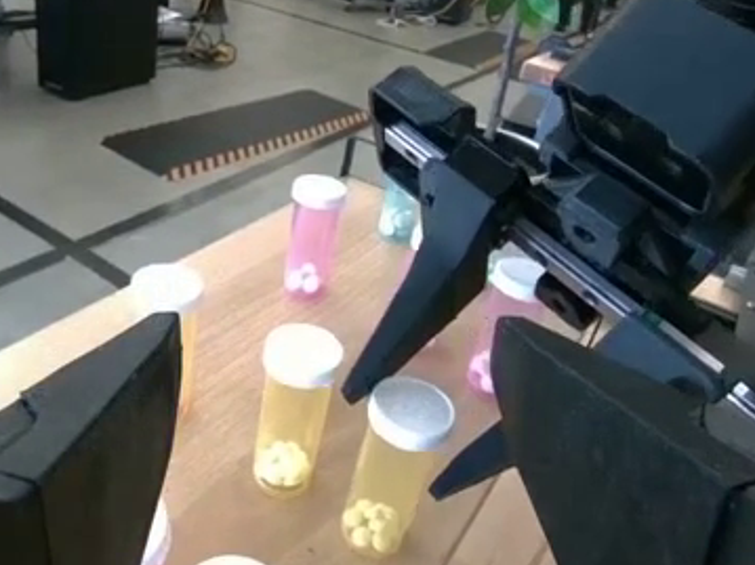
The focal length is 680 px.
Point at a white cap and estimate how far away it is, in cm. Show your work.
Location: (413, 414)
Endpoints: (371, 395), (448, 433)
Apparent span = sqrt((448 - 371)^2 + (433 - 395)^2) = 86 px
Real span: about 2.6 cm
Distance = focal length * real span / apparent span = 680 * 2.6 / 86 = 20.6 cm
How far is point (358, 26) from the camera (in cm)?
530.3
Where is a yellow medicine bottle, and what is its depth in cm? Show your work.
Location: (305, 351)
Endpoints: (261, 402), (324, 418)
Apparent span = sqrt((324 - 261)^2 + (418 - 402)^2) = 65 px
Real span: about 2.2 cm
Distance = focal length * real span / apparent span = 680 * 2.2 / 65 = 23.0 cm
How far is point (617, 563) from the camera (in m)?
0.07
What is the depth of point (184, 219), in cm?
244.4
